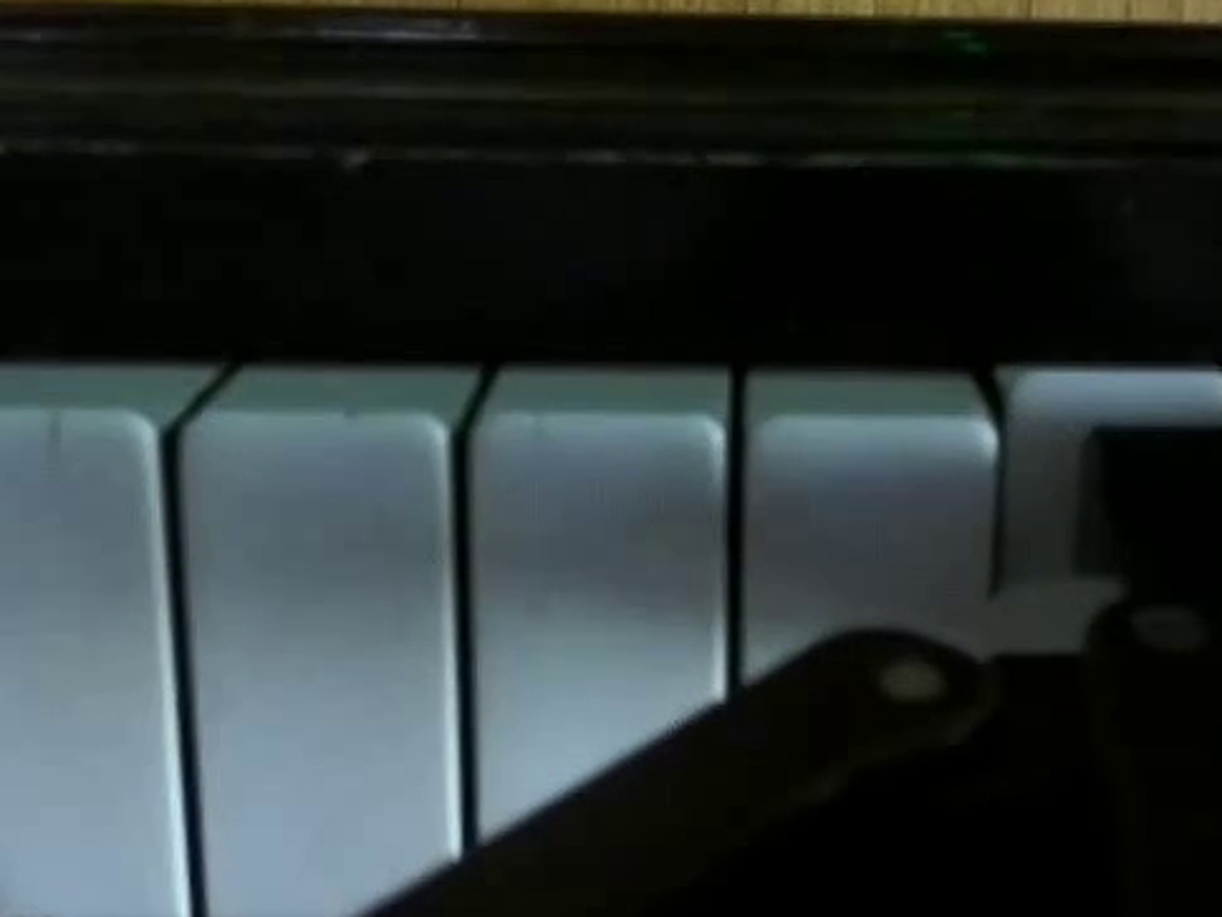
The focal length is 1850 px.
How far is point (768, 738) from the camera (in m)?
0.11
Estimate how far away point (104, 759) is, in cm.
16.3
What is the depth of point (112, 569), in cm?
15.8
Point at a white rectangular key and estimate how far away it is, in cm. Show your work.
Position in the image: (319, 471)
Edge pixels: (193, 682), (458, 682)
Apparent size = 458 - 193 = 265 px
True size ~ 2.3 cm
Distance from the camera = focal length * true size / apparent size = 1850 * 2.3 / 265 = 16.1 cm
